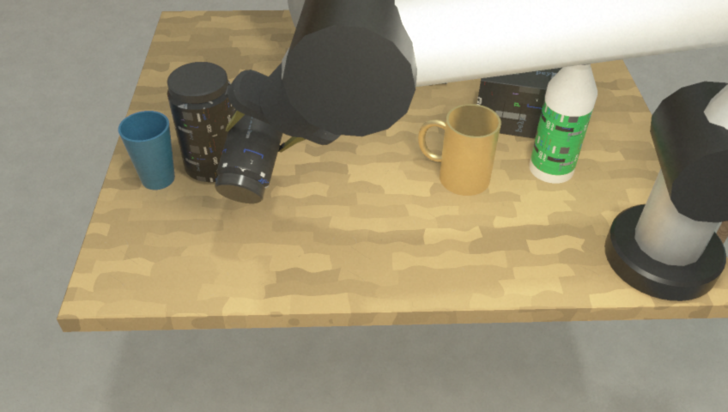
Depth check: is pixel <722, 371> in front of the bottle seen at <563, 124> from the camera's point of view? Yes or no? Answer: No.
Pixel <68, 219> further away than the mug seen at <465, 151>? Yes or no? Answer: Yes.
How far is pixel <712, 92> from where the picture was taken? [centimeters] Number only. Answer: 73.5
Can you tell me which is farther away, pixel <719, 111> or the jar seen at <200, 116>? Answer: jar seen at <200, 116>
